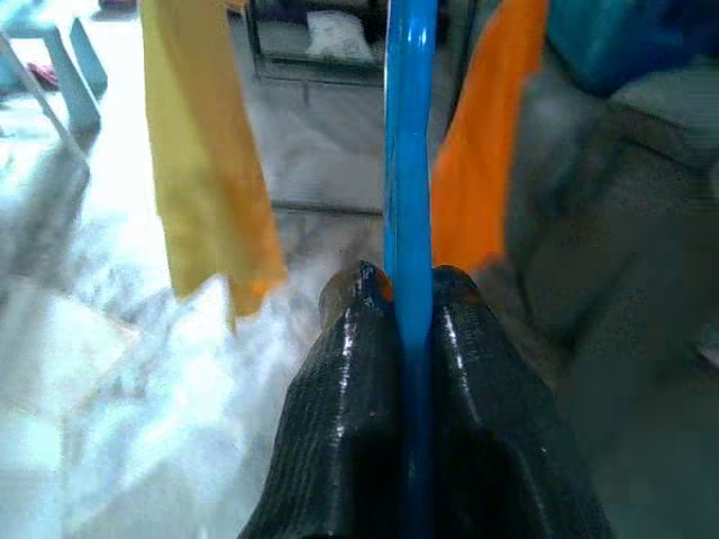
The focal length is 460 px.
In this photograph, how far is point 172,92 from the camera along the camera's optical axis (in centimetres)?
46.0

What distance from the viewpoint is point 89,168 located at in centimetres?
117.6

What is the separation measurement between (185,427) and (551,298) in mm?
701

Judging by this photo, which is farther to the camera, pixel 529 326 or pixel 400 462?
pixel 529 326

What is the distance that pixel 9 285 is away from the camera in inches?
36.33

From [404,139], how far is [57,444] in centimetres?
88.5

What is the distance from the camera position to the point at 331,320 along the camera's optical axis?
7.2 cm

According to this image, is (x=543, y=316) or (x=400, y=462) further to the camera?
(x=543, y=316)

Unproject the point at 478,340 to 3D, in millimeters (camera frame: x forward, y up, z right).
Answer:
(66, -11, 17)

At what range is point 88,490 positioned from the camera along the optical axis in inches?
27.67

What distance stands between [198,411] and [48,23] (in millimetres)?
1011

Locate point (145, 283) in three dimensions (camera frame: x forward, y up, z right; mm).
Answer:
(958, -36, -452)

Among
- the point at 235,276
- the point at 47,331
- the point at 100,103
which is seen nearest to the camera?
the point at 235,276

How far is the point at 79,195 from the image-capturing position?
43.66 inches

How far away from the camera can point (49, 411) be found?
0.77 metres

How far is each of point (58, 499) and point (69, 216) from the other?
25.18 inches

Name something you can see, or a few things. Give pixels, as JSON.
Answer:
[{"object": "blue hanger", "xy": [408, 168]}]

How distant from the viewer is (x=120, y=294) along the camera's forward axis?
0.93 metres
